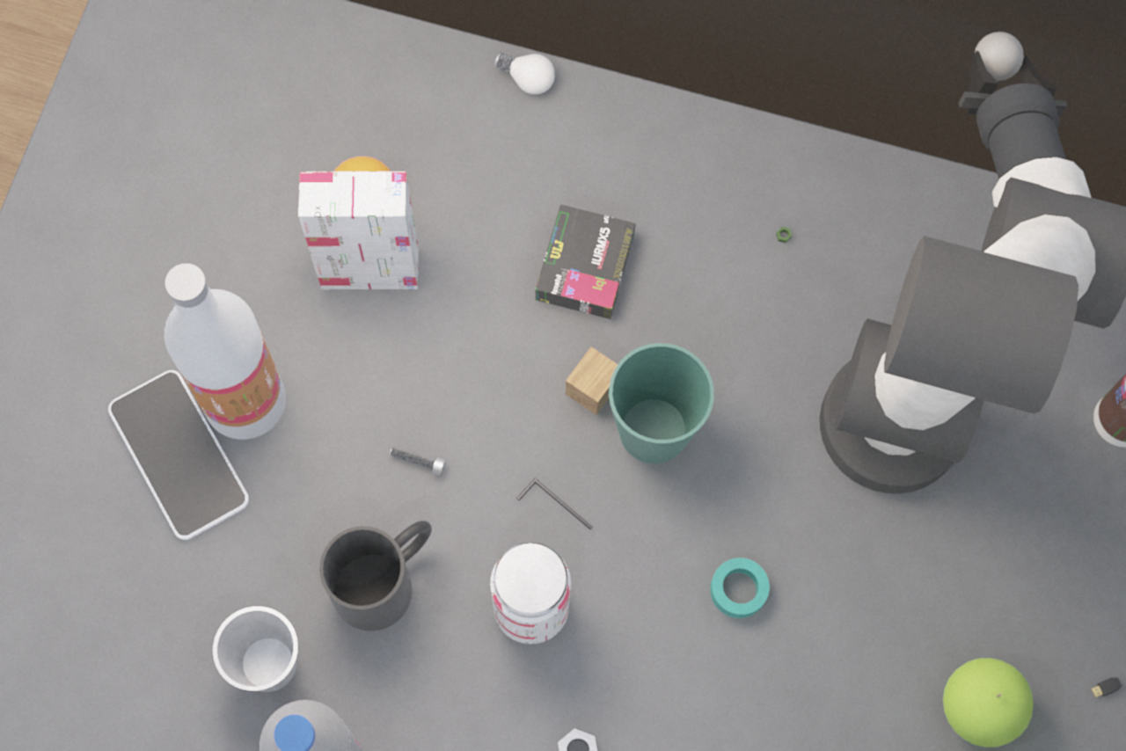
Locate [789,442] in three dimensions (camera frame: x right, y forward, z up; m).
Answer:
(0.208, 1.692, -0.062)

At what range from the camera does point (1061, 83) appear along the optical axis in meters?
1.831

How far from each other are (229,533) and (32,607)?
7.20 inches

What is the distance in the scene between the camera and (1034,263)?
1.342 meters

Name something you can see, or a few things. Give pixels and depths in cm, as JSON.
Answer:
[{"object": "cup", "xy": [256, 650], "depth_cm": 162.2}]

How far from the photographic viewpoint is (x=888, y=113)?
1.986 metres

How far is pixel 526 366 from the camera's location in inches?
67.41

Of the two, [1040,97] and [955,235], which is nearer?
[1040,97]

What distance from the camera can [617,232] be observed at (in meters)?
1.724

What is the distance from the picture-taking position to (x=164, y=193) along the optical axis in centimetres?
176.2

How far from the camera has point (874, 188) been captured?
1.773 metres

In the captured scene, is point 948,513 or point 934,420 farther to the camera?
point 948,513

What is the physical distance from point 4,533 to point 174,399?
191 millimetres

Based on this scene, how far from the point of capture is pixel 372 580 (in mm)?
1643

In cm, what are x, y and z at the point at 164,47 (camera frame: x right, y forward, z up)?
(-39.2, 181.1, 32.2)

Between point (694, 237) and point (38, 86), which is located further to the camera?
point (38, 86)

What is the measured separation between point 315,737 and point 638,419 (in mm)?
445

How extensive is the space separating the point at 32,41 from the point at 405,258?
1.309 m
